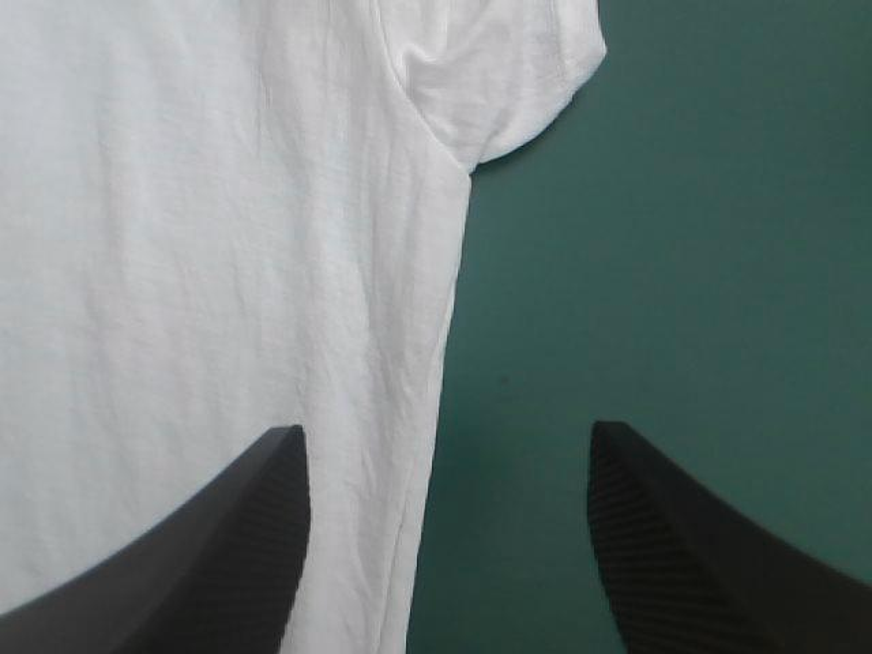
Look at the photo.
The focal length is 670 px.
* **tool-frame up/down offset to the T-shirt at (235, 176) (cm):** up by 2.3
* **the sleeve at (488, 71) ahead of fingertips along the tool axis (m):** 0.190
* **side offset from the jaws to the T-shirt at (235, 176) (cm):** left by 8.0
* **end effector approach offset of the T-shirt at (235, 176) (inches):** 6.3
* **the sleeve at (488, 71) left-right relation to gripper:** right
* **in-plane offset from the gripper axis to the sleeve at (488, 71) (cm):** right by 2.0, up by 6.1
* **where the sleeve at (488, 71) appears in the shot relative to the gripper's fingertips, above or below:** above
